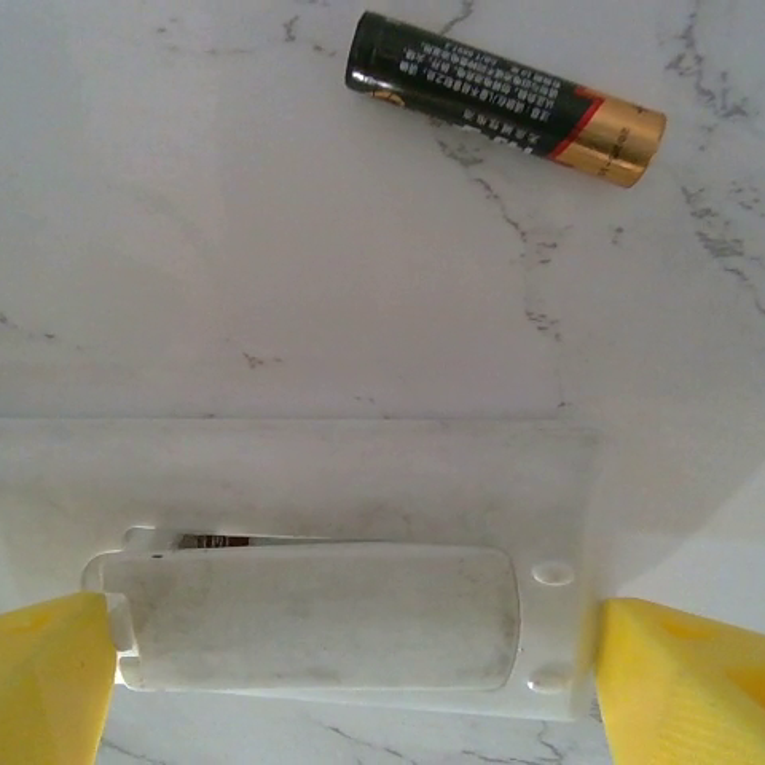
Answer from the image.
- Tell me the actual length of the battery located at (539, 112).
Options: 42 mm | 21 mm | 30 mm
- 42 mm
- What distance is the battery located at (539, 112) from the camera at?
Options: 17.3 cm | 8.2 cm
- 8.2 cm
